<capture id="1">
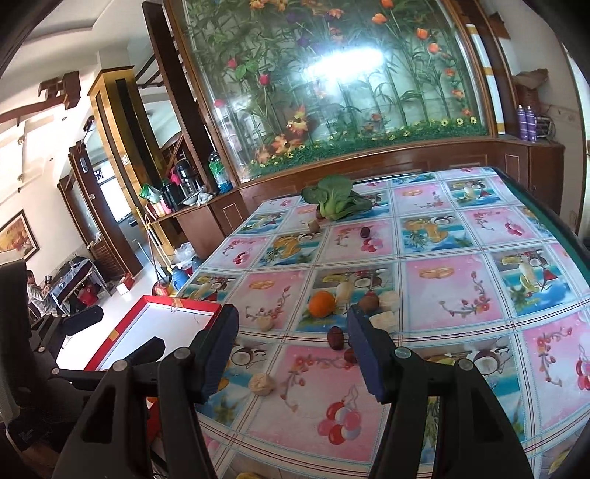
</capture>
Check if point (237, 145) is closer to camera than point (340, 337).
Nope
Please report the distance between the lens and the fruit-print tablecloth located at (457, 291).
0.221 meters.
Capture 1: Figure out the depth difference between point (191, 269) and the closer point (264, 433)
Roughly 1.473 meters farther from the camera.
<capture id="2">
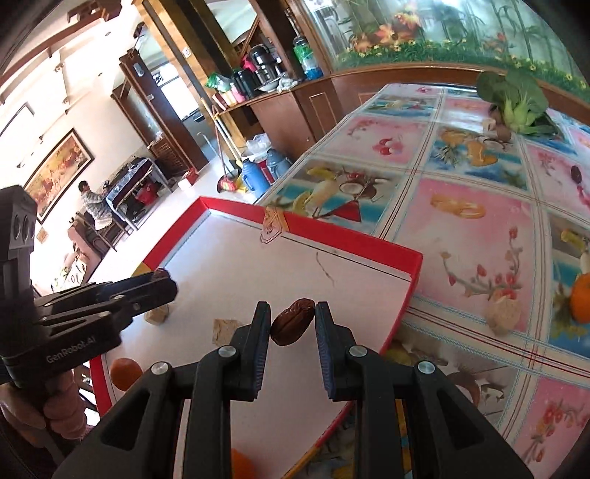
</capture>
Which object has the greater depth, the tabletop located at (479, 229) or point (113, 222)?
Farther: point (113, 222)
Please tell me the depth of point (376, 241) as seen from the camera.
0.124 meters or so.
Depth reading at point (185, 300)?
The camera is 0.189 meters from point (185, 300).
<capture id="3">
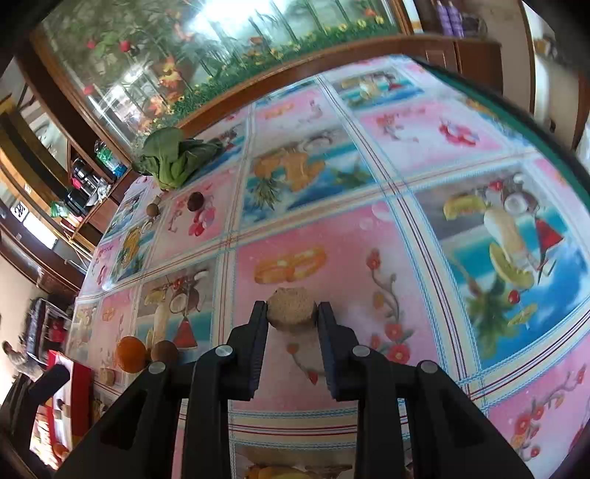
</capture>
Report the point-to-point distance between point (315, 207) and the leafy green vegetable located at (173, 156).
Straight line: 0.248 meters.
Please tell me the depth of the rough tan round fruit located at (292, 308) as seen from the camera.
Maybe 0.112 meters.
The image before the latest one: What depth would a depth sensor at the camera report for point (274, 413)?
It's roughly 0.102 meters from the lens.
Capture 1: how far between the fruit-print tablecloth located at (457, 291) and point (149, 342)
Approximately 0.325 meters.
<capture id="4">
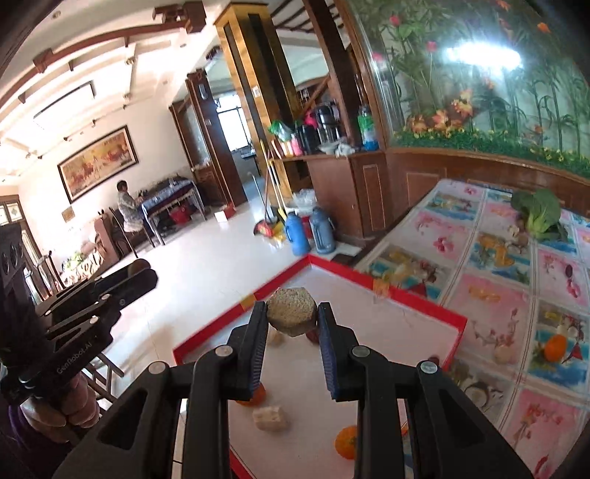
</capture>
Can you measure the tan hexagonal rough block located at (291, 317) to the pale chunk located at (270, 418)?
That's roughly 0.121 meters.
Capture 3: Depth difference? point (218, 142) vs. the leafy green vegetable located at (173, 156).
The gap is 0.065 meters.
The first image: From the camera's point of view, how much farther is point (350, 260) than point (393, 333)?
Roughly 0.135 meters farther from the camera.
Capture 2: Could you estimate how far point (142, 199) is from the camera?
I'd say 3.172 meters.
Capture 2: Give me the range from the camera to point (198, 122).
Roughly 3.692 meters from the viewpoint.
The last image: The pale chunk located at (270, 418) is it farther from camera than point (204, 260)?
Nope
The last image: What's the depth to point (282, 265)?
1.735 meters from the camera.
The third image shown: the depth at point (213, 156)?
0.332 meters, roughly.
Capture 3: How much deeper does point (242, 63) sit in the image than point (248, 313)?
Approximately 0.664 meters.
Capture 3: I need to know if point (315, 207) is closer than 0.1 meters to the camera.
Nope
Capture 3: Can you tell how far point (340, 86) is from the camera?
Somewhere near 0.286 meters.
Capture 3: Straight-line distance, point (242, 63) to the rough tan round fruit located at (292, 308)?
Estimated: 1.185 meters.
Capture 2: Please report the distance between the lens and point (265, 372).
The camera is 0.122 meters from point (265, 372).
